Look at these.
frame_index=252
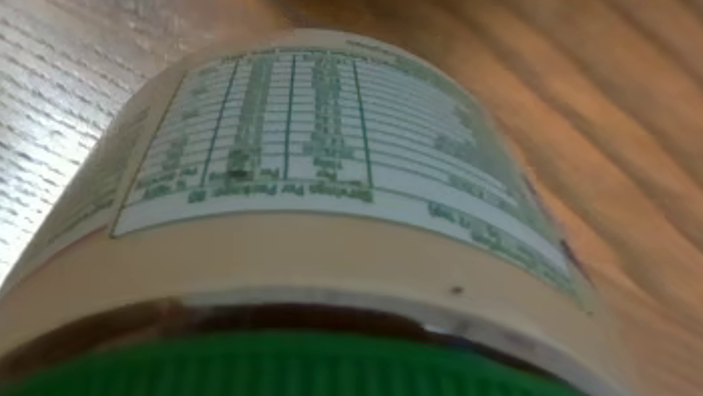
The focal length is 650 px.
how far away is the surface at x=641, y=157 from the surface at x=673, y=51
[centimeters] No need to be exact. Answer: About 3 centimeters.
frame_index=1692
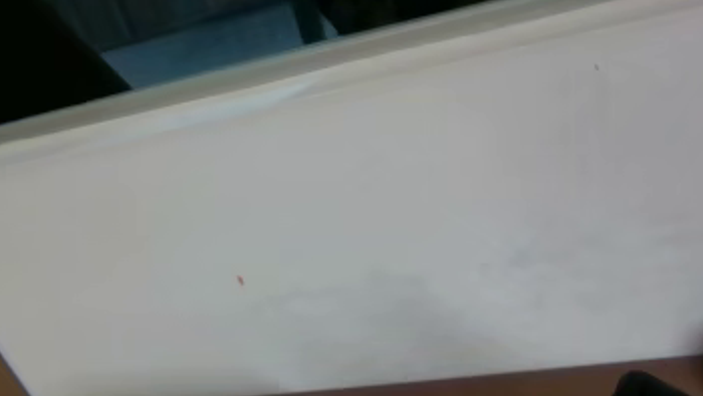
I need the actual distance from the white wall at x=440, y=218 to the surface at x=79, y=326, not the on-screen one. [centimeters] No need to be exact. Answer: About 43 centimeters.
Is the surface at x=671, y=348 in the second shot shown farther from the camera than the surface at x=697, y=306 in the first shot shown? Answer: Yes.
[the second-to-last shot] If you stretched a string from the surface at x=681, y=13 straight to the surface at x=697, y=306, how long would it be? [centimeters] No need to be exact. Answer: About 10 centimeters.
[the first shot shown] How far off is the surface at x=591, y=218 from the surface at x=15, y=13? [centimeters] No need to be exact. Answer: About 17 centimeters.
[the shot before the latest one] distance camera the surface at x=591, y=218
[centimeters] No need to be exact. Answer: About 20 centimeters.
